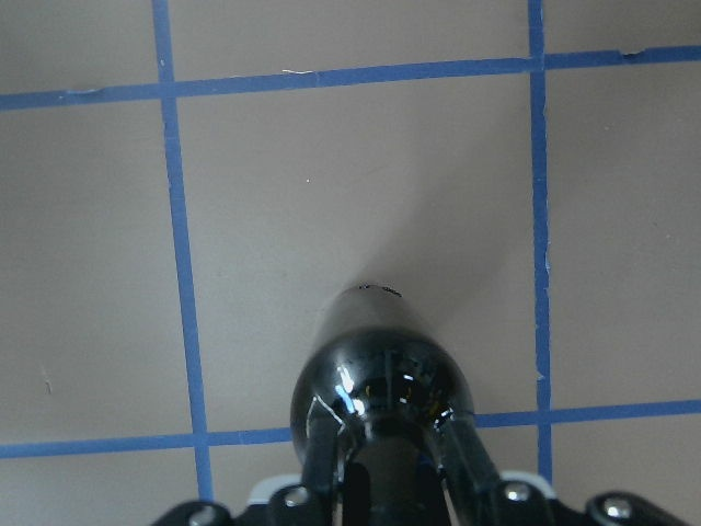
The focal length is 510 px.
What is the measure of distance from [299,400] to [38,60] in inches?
11.53

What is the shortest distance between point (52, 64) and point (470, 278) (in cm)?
31.1

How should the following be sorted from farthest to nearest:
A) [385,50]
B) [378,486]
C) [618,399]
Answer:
[618,399], [385,50], [378,486]

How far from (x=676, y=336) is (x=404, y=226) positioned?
0.667 ft

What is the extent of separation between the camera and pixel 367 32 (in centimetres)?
32.7

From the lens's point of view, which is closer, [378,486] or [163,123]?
[378,486]

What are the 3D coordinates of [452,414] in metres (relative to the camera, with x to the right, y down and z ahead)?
(0.035, 0.057, 0.187)

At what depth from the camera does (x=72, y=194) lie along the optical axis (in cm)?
33.9

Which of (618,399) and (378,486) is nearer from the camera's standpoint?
(378,486)

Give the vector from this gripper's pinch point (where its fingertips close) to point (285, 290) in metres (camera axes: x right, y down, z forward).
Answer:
(-0.060, -0.039, 0.186)

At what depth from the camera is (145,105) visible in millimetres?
332

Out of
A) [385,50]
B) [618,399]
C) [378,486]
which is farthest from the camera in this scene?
[618,399]

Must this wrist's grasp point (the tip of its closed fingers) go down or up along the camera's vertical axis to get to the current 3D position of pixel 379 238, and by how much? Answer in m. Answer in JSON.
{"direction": "up", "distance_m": 0.074}

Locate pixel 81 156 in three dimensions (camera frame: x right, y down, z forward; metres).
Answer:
(-0.183, -0.069, 0.336)

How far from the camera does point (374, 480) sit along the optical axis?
0.441 ft

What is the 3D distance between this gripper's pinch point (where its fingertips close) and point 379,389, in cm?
2.5

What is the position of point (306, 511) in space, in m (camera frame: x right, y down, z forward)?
(-0.011, 0.054, 0.108)

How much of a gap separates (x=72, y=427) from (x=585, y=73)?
425 millimetres

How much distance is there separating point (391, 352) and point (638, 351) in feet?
0.796

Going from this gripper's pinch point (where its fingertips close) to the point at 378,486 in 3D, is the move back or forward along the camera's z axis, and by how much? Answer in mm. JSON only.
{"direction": "back", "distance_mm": 28}

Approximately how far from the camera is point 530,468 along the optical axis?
0.358 metres

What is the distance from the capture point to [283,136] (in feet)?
1.097

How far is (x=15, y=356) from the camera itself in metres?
0.350

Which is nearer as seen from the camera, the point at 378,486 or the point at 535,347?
the point at 378,486

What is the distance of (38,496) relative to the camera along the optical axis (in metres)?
0.361

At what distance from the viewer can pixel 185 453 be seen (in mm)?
357

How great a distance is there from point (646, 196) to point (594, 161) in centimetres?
4.3
